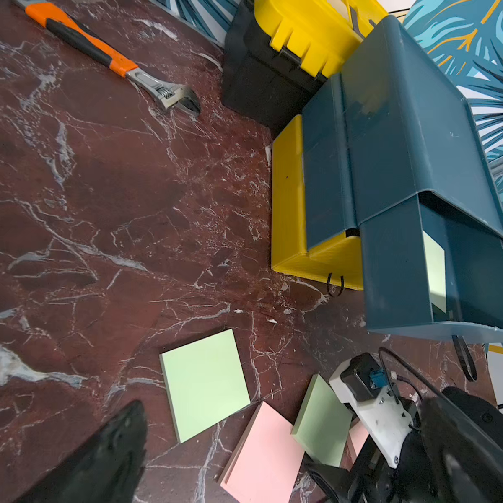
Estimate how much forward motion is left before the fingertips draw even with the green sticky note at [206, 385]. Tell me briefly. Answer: 13.6 centimeters forward.
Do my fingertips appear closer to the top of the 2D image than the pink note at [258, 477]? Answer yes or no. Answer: Yes.
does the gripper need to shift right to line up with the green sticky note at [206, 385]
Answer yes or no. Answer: No.
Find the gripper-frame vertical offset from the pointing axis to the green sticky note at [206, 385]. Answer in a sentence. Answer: Go 15.5 centimeters down.
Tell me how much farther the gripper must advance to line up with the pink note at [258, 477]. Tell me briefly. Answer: Something like 9.8 centimeters.
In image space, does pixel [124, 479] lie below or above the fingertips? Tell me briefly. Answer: Pixel [124, 479] appears below the fingertips in the photo.
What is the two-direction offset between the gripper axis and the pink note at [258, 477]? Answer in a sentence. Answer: You'd move 2.6 centimeters left and 23.9 centimeters down.
